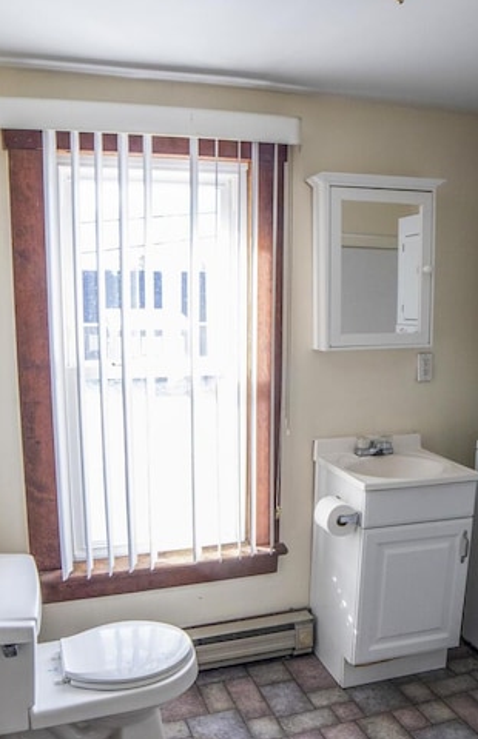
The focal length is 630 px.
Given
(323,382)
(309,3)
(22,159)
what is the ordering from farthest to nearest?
(323,382) > (22,159) > (309,3)

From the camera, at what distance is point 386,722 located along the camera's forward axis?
2165mm

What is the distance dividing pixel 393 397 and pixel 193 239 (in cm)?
111

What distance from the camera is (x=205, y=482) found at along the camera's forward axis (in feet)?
7.88

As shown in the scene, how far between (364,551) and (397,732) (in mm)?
632

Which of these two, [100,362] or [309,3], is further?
[100,362]

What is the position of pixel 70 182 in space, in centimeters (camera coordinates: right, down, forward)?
(-56, -61, 217)

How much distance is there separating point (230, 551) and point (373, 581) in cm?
57

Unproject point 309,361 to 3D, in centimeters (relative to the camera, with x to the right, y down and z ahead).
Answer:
(28, -2, 255)

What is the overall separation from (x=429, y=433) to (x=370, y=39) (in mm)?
1578

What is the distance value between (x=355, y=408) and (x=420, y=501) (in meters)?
0.51

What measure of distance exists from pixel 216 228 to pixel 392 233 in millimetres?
711

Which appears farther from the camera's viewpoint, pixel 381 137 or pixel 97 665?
pixel 381 137

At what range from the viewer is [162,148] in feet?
7.38

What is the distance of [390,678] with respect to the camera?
2.43 m

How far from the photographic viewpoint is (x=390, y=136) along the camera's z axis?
8.55 feet

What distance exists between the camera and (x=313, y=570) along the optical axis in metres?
2.61

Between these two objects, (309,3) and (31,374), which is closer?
(309,3)

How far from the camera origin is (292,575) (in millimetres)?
2610

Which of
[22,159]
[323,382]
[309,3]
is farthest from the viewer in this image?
[323,382]

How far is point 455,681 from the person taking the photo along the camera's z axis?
2413 millimetres

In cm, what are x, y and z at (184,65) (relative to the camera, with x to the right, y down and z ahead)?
(-18, -98, 217)

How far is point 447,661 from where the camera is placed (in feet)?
8.36
